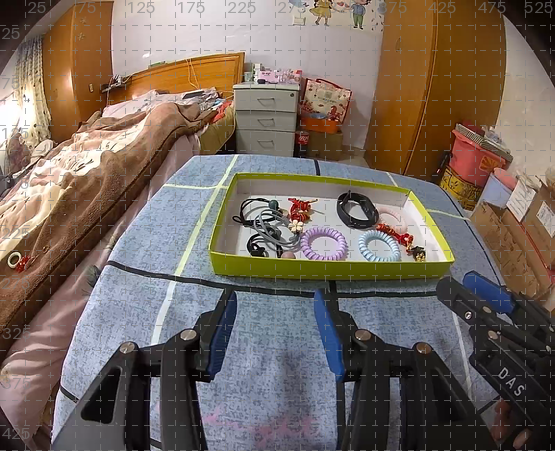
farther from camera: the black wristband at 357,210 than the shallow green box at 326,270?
Yep
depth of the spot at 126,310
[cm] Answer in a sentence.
The camera is separated from the spot at 126,310 by 16.1 cm.
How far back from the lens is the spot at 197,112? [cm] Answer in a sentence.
Measured from the camera, the spot at 197,112 is 104.3 cm away.
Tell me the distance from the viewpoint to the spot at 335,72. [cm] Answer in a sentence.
The z-distance from the camera to the spot at 335,72 is 122.2 cm.
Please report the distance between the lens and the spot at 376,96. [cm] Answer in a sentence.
Measured from the camera, the spot at 376,96 is 123.7 cm away.
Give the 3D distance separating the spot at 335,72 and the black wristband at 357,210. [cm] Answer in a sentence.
The spot at 335,72 and the black wristband at 357,210 are 159.4 cm apart.
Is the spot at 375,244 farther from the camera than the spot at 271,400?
Yep
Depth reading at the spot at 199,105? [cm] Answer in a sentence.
The spot at 199,105 has a depth from the camera of 111.7 cm.
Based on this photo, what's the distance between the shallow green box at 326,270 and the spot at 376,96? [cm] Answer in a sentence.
Measured in 3D, the distance from the shallow green box at 326,270 to the spot at 376,96 is 171.1 cm.
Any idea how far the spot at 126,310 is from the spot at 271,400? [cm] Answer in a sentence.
A straight line from the spot at 126,310 to the spot at 271,400 would be 15.3 cm long.
